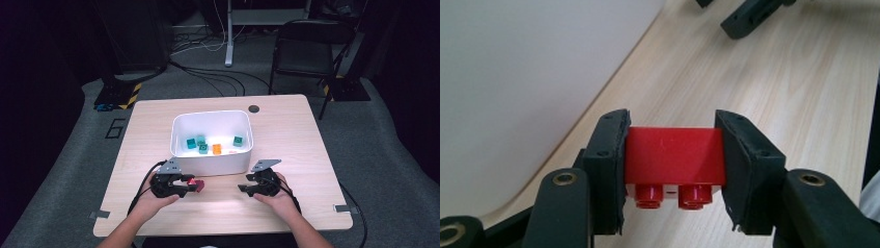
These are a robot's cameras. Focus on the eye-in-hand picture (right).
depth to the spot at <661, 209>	17.4 centimetres.
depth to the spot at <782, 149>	20.7 centimetres.
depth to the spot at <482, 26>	8.5 centimetres.
